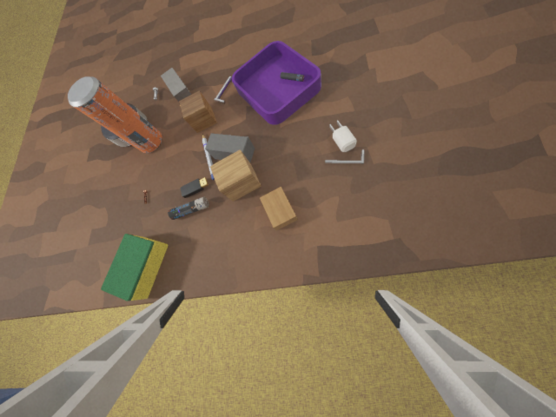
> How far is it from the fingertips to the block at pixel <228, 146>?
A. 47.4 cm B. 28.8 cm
B.
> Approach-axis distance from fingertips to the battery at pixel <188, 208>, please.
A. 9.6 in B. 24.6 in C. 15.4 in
A.
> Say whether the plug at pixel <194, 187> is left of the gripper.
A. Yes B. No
A.
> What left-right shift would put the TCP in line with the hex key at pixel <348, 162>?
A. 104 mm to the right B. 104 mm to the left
A.
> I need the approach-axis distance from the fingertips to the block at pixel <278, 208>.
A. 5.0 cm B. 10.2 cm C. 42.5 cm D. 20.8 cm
D.
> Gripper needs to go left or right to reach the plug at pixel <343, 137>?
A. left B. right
B.
